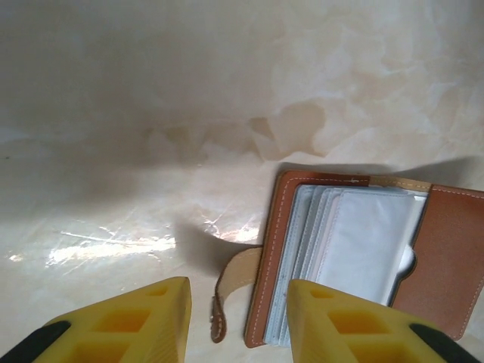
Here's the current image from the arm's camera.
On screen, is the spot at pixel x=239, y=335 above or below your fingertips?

Below

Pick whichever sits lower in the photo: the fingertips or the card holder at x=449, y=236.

The fingertips

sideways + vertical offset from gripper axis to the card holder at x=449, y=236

Right by 12.9 cm; down by 3.6 cm

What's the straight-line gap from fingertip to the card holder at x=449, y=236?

Approximately 15.5 cm

